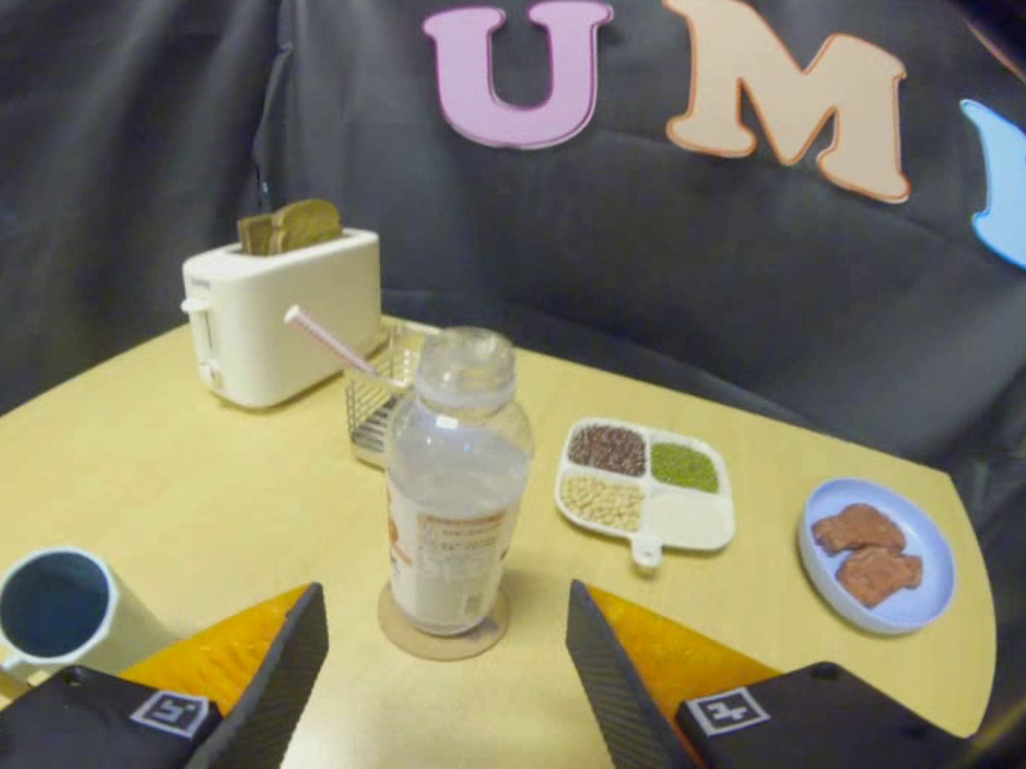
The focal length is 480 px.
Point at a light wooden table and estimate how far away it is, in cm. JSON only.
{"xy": [172, 480], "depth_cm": 37.5}
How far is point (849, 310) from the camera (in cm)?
46.9
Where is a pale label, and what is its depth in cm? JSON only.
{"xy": [455, 564], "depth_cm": 20.3}
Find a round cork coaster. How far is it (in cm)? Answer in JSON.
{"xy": [442, 646], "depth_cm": 25.6}
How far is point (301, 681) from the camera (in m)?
0.106
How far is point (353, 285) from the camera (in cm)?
51.2
